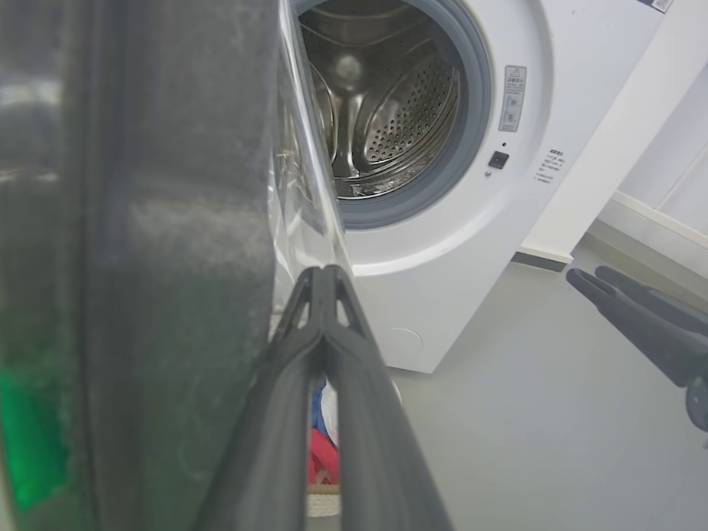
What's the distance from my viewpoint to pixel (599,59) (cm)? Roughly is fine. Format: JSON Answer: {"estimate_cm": 44}
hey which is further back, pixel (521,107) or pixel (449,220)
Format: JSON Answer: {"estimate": "pixel (449,220)"}
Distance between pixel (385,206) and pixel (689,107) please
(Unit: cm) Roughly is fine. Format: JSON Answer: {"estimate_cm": 159}
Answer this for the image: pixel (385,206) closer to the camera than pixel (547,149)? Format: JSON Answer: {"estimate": false}
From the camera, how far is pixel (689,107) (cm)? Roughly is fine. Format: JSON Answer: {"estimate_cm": 141}
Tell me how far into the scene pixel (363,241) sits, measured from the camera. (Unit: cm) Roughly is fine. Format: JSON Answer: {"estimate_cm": 60}
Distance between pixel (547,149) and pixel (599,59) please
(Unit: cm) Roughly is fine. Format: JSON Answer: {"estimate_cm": 12}
